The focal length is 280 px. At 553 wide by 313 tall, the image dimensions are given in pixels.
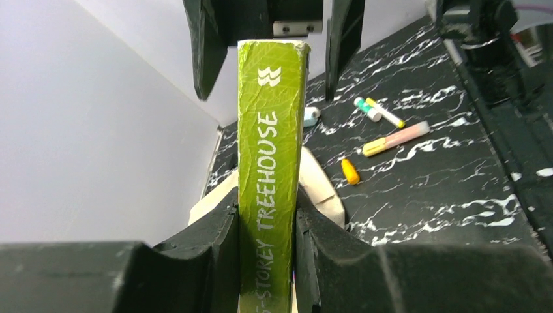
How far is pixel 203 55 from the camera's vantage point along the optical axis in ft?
0.603

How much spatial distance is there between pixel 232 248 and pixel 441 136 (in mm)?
491

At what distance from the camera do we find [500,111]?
0.423m

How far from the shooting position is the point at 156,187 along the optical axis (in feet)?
2.602

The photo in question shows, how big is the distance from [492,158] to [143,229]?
746 millimetres

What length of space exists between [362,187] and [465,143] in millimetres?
173

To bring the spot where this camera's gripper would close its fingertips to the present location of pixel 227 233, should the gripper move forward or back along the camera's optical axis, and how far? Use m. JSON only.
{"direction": "back", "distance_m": 0.065}

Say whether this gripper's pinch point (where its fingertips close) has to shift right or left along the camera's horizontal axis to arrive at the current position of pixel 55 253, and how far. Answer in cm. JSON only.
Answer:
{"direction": "left", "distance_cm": 2.3}

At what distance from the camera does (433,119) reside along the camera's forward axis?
0.490 meters

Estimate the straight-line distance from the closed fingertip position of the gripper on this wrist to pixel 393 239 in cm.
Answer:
34.5

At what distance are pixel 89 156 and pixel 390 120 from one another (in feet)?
2.262

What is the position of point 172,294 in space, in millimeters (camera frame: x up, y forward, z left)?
(-14, 30, 11)

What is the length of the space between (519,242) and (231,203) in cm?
37.9

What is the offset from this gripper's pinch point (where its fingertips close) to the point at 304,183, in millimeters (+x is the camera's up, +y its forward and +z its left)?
(-32, 423, -70)

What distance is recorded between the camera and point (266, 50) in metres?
0.093

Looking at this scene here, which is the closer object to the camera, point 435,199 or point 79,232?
point 435,199

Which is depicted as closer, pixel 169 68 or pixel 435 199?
pixel 435 199

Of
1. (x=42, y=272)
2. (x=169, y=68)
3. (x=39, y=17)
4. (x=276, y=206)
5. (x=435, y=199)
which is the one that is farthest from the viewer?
(x=169, y=68)

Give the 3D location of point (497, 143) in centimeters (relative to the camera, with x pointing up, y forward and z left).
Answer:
(2.2, 40.3, -32.8)

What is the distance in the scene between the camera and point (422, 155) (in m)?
0.466

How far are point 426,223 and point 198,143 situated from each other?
29.83 inches

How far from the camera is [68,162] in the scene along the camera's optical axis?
2.085 ft

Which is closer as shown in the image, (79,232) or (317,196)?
(317,196)

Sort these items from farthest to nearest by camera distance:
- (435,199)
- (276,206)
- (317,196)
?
(317,196)
(435,199)
(276,206)

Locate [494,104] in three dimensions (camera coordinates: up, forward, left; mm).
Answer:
(86, 433, -348)

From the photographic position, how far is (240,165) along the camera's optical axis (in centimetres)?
10.5

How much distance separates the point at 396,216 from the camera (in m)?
0.438
